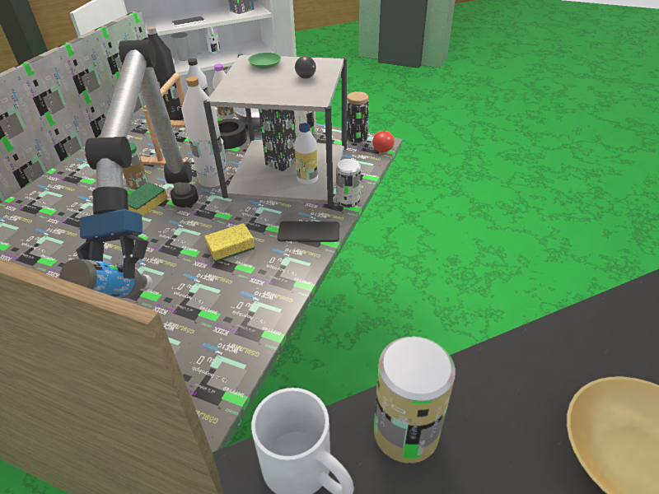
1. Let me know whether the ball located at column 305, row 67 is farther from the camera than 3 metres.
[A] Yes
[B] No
B
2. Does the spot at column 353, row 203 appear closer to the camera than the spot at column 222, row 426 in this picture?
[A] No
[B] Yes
A
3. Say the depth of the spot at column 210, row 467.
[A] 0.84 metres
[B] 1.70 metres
A
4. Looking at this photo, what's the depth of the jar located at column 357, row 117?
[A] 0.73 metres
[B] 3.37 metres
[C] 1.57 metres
C
